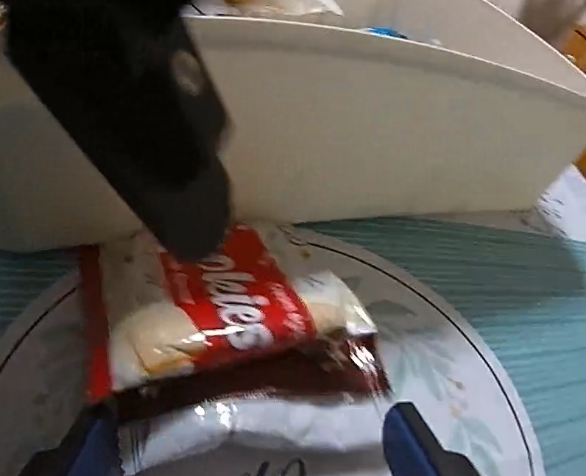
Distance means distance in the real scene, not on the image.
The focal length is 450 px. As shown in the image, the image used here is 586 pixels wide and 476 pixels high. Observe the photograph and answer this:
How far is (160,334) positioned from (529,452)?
147 millimetres

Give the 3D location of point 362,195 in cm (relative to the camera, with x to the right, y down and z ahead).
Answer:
(2.8, -1.7, 18.0)

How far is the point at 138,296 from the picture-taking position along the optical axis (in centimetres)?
11.9

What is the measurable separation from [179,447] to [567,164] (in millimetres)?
236

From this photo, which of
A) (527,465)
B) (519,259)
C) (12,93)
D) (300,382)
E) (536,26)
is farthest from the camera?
(536,26)

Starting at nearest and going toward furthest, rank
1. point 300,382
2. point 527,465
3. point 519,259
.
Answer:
point 300,382 → point 527,465 → point 519,259

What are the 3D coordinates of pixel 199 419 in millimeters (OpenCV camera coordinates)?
(-23, 46, 107)

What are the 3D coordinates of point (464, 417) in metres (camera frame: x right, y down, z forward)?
(0.065, 0.065, 0.150)

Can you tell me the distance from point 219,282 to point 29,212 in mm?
65

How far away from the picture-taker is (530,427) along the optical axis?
154 millimetres

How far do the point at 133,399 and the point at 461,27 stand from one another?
0.332 meters

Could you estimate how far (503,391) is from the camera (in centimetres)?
16.3

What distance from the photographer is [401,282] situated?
186 mm

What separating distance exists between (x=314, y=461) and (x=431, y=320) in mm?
80

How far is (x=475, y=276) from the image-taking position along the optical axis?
203 millimetres

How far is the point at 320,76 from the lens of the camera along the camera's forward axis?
4.96 inches

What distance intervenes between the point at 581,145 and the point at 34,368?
26.8 centimetres

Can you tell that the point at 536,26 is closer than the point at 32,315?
No

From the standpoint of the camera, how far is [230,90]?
0.118m

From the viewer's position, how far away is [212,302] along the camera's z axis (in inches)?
4.66

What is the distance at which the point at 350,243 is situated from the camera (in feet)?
0.634

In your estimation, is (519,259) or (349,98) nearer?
(349,98)

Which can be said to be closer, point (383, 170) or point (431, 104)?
point (431, 104)
